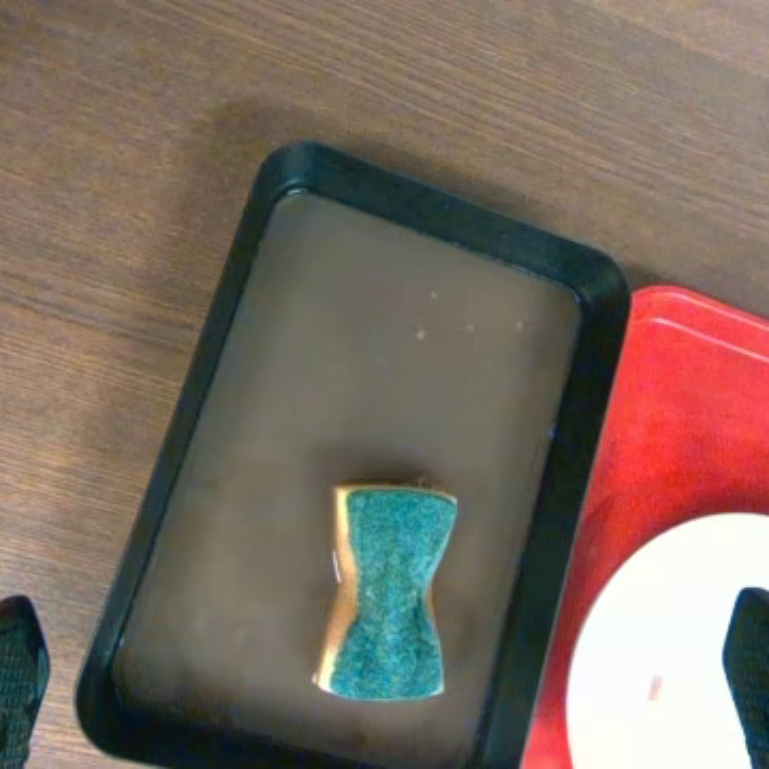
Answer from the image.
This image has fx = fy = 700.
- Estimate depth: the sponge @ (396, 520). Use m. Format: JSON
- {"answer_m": 0.309}
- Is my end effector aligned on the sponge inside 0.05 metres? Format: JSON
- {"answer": false}
